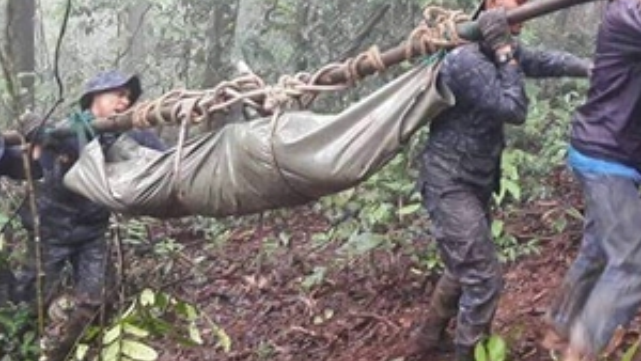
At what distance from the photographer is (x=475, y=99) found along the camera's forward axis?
413 centimetres

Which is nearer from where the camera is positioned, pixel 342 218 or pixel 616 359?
pixel 616 359

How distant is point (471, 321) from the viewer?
4.40 metres

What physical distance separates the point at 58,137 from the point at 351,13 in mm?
4153

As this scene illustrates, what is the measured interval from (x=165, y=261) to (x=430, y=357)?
289 cm

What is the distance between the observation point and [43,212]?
584cm

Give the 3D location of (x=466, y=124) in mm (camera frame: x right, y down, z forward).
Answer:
(737, -279, 4372)

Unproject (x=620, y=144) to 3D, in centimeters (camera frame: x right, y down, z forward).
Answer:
(133, -16, 380)

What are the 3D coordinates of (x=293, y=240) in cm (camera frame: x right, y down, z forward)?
(-22, 52, 767)

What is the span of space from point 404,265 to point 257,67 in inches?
143

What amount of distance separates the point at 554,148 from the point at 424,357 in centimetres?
293

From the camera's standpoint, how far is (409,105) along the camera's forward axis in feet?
13.8

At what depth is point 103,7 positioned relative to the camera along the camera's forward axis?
31.1ft

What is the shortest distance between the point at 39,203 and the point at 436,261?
2640mm

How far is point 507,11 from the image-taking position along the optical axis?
4.01m

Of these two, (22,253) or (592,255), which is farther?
(22,253)

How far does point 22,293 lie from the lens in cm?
639

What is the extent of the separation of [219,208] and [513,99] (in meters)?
1.63

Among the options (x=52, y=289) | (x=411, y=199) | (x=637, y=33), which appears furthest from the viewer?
(x=411, y=199)

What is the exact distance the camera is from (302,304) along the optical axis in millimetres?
6340

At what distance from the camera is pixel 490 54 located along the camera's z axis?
4.16m

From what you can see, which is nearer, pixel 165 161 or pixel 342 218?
pixel 165 161

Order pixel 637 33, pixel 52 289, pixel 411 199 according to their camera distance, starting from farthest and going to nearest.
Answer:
pixel 411 199
pixel 52 289
pixel 637 33
